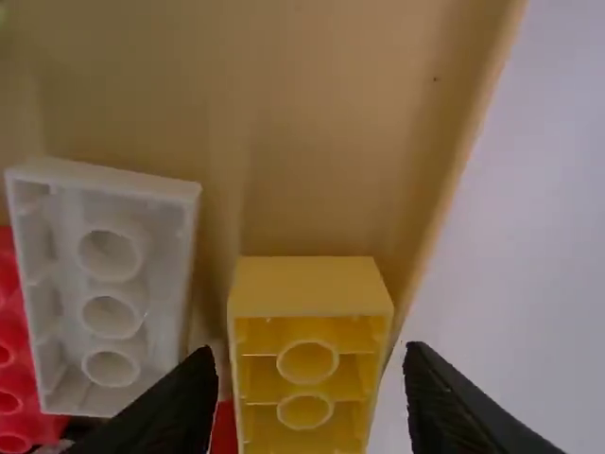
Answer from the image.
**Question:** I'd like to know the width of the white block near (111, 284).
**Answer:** About 3.4 cm

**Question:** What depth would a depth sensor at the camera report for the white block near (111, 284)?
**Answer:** About 8.0 cm

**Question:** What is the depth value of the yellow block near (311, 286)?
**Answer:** About 7.6 cm

